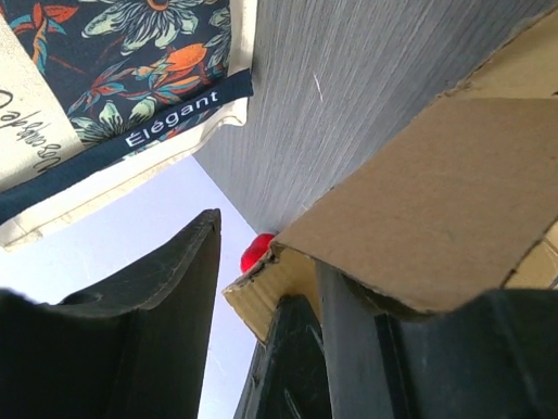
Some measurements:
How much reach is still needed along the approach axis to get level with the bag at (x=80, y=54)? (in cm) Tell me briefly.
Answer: Along the tool axis, the bag at (x=80, y=54) sits beyond the tool tip by 11.9 centimeters.
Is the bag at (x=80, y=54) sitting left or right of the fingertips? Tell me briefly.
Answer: Relative to the gripper, the bag at (x=80, y=54) is on the left.
